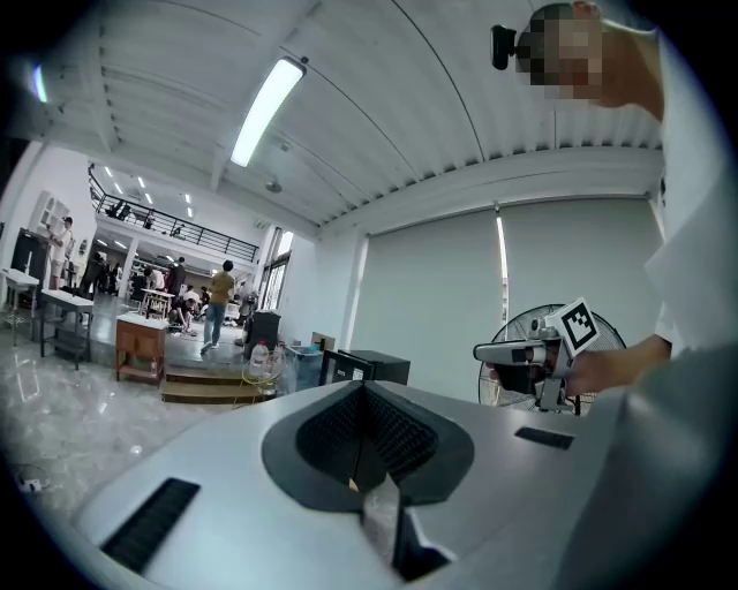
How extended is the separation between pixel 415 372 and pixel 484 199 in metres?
1.938

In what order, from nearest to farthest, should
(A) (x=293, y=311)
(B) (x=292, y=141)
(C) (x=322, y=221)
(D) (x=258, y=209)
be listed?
(B) (x=292, y=141)
(D) (x=258, y=209)
(C) (x=322, y=221)
(A) (x=293, y=311)

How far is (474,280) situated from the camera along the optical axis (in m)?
1.515

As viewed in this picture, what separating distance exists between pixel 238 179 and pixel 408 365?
10.321 ft

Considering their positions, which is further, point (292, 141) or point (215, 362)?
point (215, 362)

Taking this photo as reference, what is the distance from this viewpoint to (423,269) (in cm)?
190.7

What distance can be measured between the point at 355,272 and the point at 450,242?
1304mm

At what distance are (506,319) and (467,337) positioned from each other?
0.381 meters

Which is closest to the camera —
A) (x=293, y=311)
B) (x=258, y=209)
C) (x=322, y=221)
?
(x=258, y=209)

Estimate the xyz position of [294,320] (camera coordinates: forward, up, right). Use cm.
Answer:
(323.5, -48.7, -141.2)

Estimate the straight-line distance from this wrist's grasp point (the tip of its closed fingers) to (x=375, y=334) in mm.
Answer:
2081

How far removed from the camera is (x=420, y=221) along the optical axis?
2.031m

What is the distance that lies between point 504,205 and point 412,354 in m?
1.858

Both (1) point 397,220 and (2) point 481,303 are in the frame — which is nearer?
(2) point 481,303

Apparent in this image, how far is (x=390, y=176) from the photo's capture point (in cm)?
180.2

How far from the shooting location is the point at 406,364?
1.127 meters

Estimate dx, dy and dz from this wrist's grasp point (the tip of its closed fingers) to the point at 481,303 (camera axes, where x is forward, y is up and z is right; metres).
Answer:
(1.323, -0.016, 1.046)

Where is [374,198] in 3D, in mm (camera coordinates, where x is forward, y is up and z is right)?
(2251, 1370, 101)

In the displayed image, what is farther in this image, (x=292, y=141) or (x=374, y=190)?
(x=374, y=190)

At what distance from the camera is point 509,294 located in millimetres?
1283

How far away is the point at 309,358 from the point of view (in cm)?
187.7

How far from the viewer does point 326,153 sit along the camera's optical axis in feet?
5.062

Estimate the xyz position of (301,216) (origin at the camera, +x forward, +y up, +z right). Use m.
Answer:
(2.891, 1.460, -1.189)

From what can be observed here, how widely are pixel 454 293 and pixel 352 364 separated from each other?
124.0 centimetres

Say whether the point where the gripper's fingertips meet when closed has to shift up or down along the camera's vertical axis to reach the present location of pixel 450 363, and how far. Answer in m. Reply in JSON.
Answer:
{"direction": "down", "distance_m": 0.588}

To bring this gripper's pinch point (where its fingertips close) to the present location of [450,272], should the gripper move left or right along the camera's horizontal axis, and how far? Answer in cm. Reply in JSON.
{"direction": "right", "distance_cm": 85.8}

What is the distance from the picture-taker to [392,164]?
1610 millimetres
